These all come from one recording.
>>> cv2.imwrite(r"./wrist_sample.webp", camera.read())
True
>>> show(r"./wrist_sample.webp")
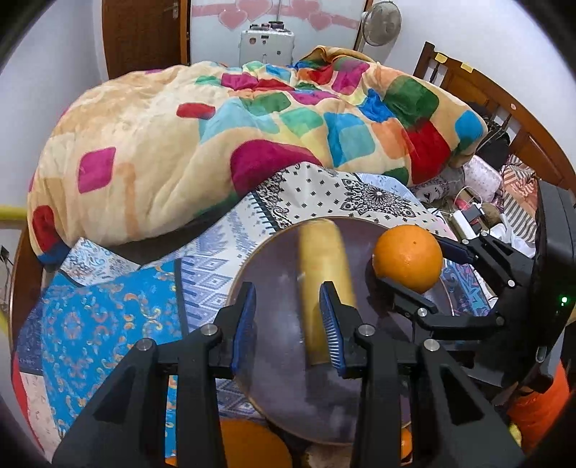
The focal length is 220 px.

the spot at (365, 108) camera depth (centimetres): 55
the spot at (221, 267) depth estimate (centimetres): 19
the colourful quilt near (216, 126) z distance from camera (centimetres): 32
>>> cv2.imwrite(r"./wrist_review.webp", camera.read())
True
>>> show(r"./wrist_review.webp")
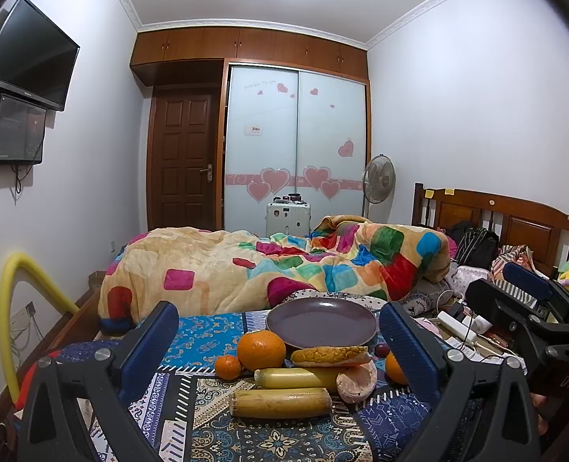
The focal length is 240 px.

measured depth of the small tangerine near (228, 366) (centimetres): 27
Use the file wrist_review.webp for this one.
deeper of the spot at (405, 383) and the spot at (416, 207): spot at (416, 207)
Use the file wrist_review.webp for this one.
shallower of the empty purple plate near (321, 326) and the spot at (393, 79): empty purple plate near (321, 326)
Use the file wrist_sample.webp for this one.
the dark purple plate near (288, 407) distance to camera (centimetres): 11
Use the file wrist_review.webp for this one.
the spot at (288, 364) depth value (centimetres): 31
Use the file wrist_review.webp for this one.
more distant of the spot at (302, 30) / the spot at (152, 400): spot at (302, 30)
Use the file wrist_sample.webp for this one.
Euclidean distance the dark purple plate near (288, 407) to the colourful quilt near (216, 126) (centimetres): 37
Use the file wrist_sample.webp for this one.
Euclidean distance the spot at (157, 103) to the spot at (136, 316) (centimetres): 50
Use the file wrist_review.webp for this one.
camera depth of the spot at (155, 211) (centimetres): 259
